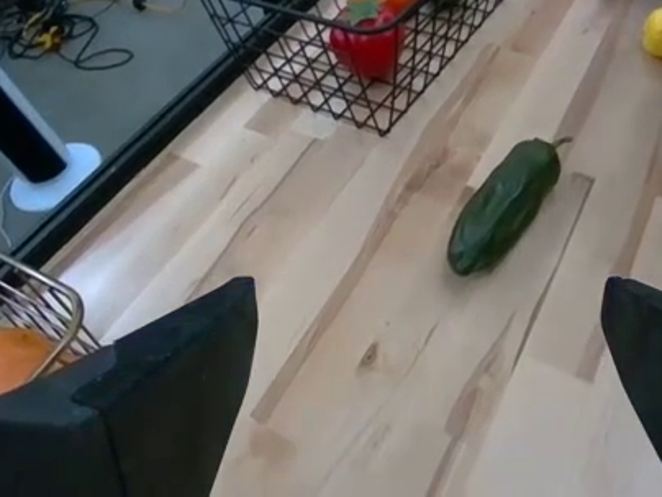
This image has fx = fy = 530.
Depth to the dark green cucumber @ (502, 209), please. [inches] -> It's roughly 14.2in from the lens.
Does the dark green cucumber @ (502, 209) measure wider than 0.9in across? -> Yes.
